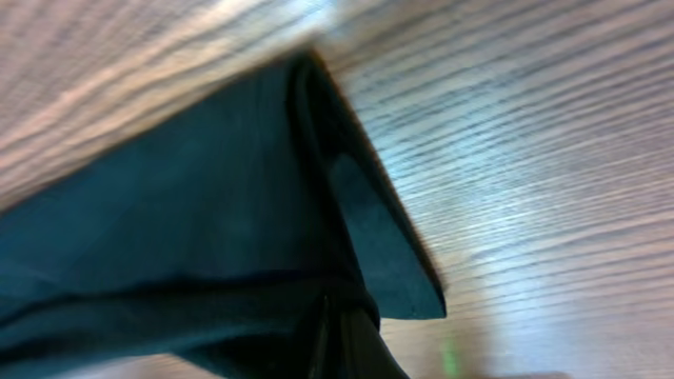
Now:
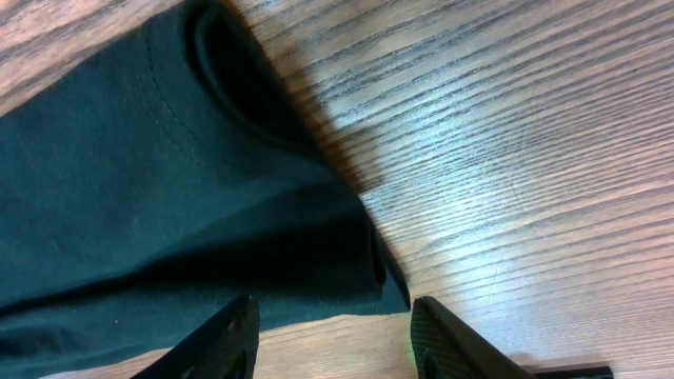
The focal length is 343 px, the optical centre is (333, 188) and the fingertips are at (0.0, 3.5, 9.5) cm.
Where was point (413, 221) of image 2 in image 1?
[459, 234]
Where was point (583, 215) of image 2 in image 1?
[621, 236]
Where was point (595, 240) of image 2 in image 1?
[633, 261]
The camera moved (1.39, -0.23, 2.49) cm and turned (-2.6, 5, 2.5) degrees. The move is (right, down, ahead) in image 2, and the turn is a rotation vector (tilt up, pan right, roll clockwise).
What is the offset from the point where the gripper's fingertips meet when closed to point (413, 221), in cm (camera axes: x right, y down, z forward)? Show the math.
Same point in image 1: (459, 234)
Lens distortion: small, but there's too little parallax to triangulate reliably
Depth ≈ 15.7 cm
Right of the camera = (x - centre x) × depth / focal length = (413 - 333) × 15.7 / 343 = 3.7 cm
Down from the camera = (y - centre y) × depth / focal length = (221 - 188) × 15.7 / 343 = 1.5 cm
Offset = (right, down, depth) - fingertips = (3.7, 1.5, 15.7) - (0.0, 3.5, 9.5) = (3.7, -2.0, 6.2) cm
Would the fingertips close on that exact spot? no
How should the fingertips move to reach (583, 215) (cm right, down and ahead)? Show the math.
Same point in image 1: (621, 236)
Lens distortion: small
Without the rotation = (621, 236) rotated by (2.6, -5, -2.5) degrees = (574, 207)
Disparity in x = 574 - 583 = -9 px, too small to triangulate
Depth ≈ 14.9 cm
Right of the camera = (x - centre x) × depth / focal length = (583 - 333) × 14.9 / 343 = 10.9 cm
Down from the camera = (y - centre y) × depth / focal length = (215 - 188) × 14.9 / 343 = 1.2 cm
Offset = (right, down, depth) - fingertips = (10.9, 1.2, 14.9) - (0.0, 3.5, 9.5) = (10.9, -2.3, 5.4) cm
Would the fingertips close on that exact spot? no
